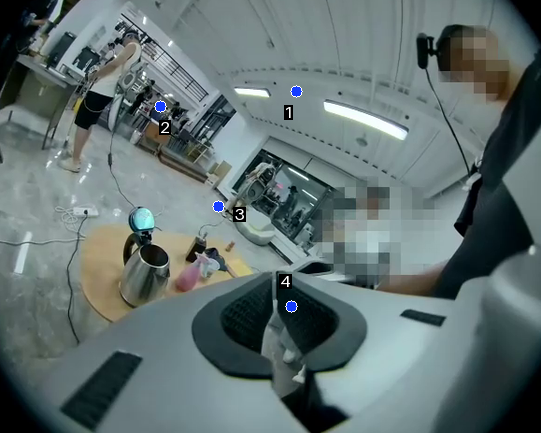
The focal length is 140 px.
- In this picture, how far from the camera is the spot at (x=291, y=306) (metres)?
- about 0.08 meters
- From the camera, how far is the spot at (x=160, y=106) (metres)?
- about 2.91 meters
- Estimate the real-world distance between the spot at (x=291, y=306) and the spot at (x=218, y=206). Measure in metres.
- about 3.57 meters
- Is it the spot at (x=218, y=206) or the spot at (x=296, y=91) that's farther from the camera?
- the spot at (x=218, y=206)
